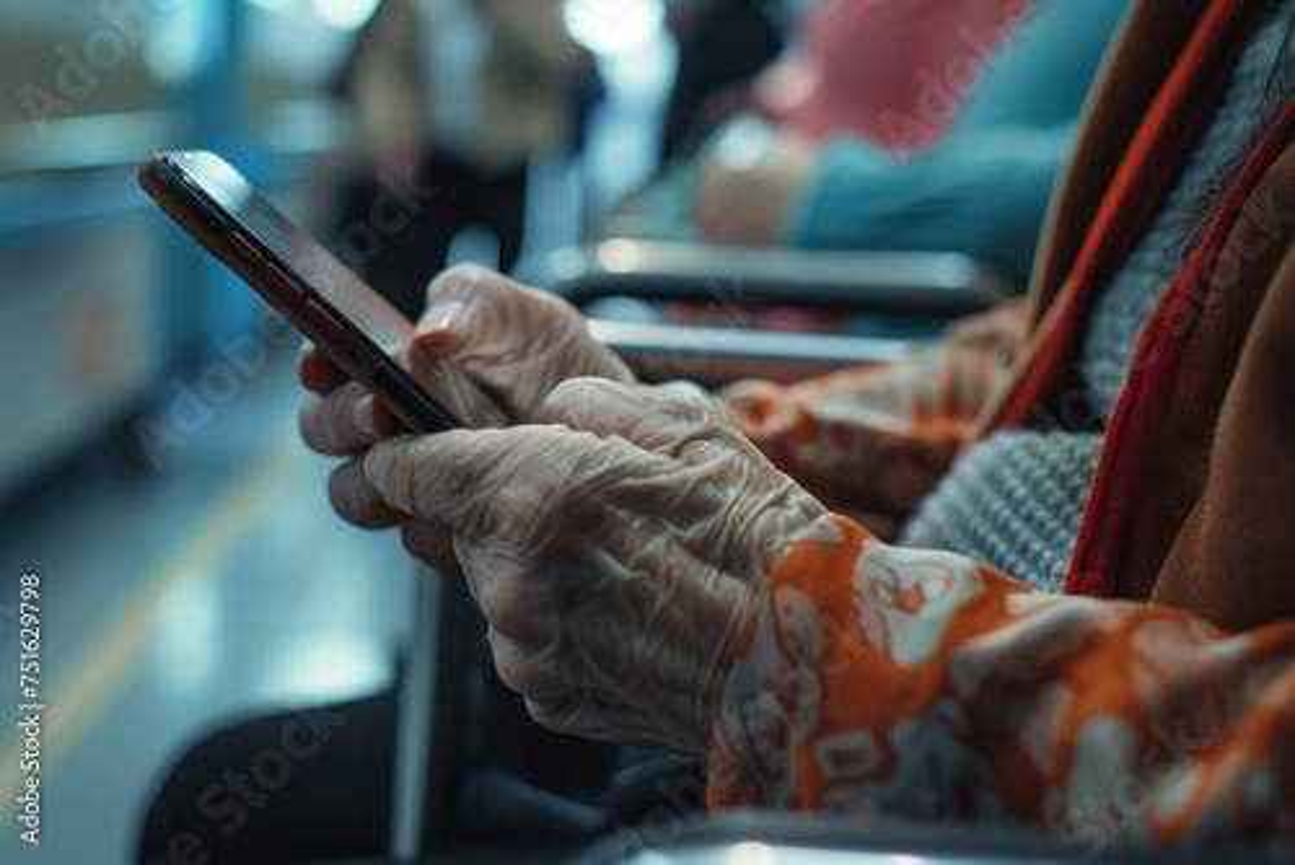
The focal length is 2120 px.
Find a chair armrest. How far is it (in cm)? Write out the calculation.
Pixel: (770, 275)
Edge pixels: (527, 270), (1013, 291)
Span in the image = √((1013 - 527)² + (291 - 270)²) = 486 px
Physical span ≈ 24.3 cm
Distance from the camera = focal length · physical span / span in the image = 2120 · 24.3 / 486 = 106.0 cm
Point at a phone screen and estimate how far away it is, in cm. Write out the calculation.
Pixel: (325, 278)
Edge pixels: (164, 154), (501, 423)
Span in the image = √((501 - 164)² + (423 - 154)²) = 431 px
Physical span ≈ 13.6 cm
Distance from the camera = focal length · physical span / span in the image = 2120 · 13.6 / 431 = 66.9 cm
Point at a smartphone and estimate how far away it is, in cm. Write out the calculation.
Pixel: (312, 291)
Edge pixels: (154, 156), (495, 426)
Span in the image = √((495 - 154)² + (426 - 156)²) = 435 px
Physical span ≈ 13.0 cm
Distance from the camera = focal length · physical span / span in the image = 2120 · 13.0 / 435 = 63.4 cm
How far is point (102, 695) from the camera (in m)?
1.449
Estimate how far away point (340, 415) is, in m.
0.687
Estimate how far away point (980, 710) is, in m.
0.574
